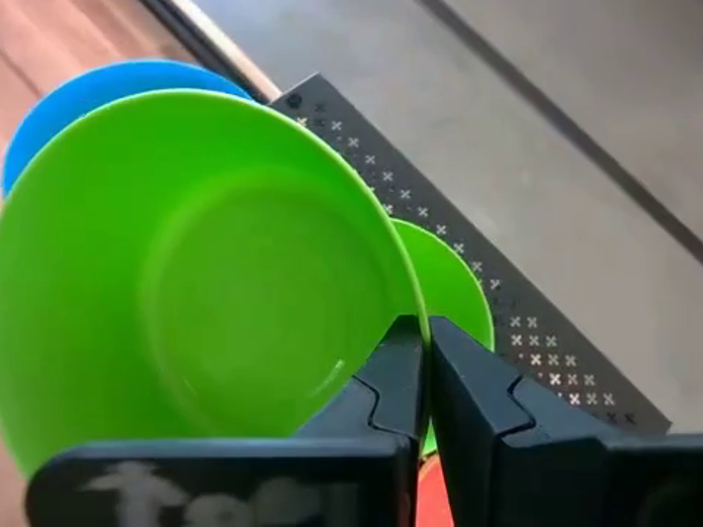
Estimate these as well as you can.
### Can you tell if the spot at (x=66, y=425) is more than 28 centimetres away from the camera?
Nope

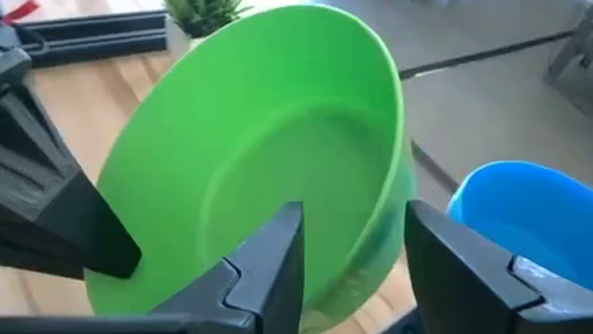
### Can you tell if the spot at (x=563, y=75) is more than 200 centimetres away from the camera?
Yep

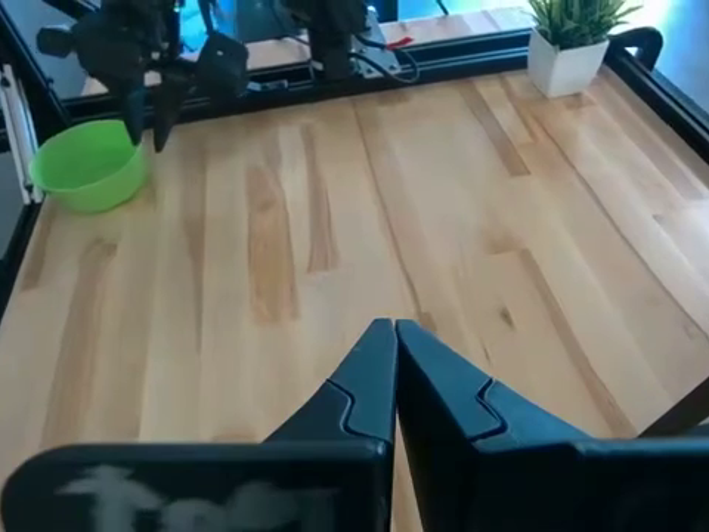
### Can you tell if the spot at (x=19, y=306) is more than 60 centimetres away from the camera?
Nope

